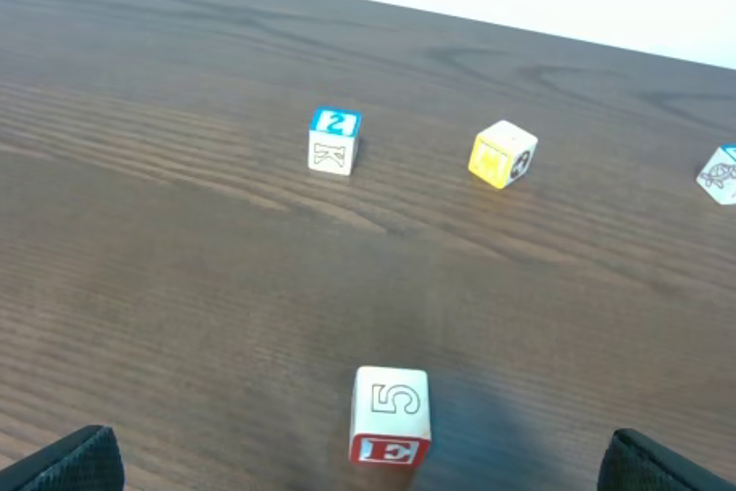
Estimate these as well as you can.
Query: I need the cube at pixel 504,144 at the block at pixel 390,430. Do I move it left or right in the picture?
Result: Left.
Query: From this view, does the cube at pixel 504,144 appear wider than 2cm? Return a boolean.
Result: True
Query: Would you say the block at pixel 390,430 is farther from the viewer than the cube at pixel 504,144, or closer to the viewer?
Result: Closer.
